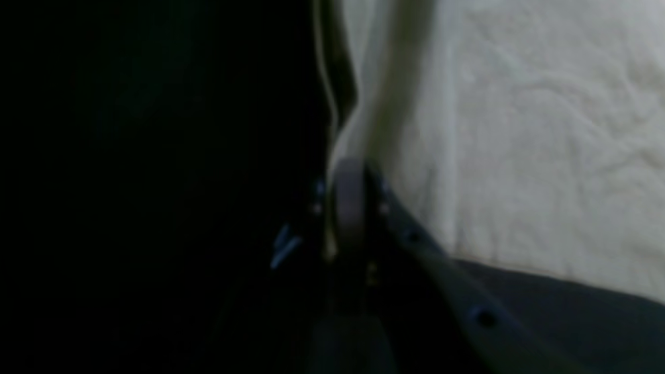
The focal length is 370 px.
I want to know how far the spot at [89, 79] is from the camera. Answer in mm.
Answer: About 99 millimetres
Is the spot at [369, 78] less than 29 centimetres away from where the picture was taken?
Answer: Yes
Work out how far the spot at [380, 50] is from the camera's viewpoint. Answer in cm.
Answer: About 14 centimetres
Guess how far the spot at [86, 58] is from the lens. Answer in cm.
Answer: About 10 centimetres
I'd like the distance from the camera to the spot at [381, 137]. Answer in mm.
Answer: About 134 millimetres
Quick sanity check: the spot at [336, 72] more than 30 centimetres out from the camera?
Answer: No
